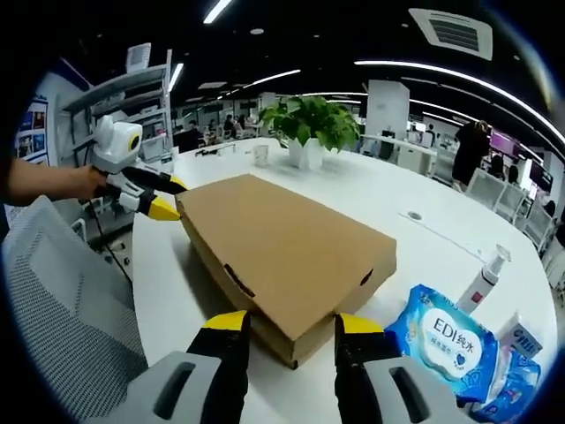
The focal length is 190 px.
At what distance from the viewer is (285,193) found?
0.743 ft

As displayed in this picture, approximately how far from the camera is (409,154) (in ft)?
7.879

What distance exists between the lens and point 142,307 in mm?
186

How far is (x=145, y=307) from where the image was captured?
0.188m

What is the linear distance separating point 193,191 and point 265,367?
0.853ft

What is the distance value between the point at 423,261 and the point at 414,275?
4.8 cm

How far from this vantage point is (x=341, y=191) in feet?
1.728

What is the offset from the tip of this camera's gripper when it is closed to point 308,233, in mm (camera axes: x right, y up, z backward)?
(4, 50, -32)

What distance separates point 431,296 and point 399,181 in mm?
616

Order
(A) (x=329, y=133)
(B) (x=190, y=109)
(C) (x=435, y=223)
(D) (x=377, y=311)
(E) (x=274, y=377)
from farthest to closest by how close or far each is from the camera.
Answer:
(B) (x=190, y=109), (A) (x=329, y=133), (C) (x=435, y=223), (D) (x=377, y=311), (E) (x=274, y=377)

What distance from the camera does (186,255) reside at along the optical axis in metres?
0.288

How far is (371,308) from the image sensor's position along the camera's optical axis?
0.209 metres

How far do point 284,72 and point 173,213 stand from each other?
6150 mm

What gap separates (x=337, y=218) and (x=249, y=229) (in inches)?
3.37

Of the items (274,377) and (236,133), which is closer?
(274,377)

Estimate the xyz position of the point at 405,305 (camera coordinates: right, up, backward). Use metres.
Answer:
(0.158, -0.108, -0.206)

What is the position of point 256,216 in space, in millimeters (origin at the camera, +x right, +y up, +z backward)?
(-34, 10, -181)

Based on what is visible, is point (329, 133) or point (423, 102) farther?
point (423, 102)

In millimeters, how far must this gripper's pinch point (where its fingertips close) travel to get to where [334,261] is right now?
36

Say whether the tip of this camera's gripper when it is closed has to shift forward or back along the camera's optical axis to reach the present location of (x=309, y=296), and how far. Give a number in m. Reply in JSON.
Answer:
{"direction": "back", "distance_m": 0.020}

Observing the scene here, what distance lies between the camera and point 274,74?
436.3 cm

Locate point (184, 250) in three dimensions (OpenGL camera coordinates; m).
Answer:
(-0.192, -0.043, -0.298)

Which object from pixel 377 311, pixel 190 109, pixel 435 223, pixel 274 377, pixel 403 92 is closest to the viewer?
pixel 274 377

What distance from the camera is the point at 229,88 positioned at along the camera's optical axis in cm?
488.3

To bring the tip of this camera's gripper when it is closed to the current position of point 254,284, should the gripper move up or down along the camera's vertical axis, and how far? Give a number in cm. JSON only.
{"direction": "up", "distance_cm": 1.8}

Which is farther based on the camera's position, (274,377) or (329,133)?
(329,133)

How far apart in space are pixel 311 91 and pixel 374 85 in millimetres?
2101
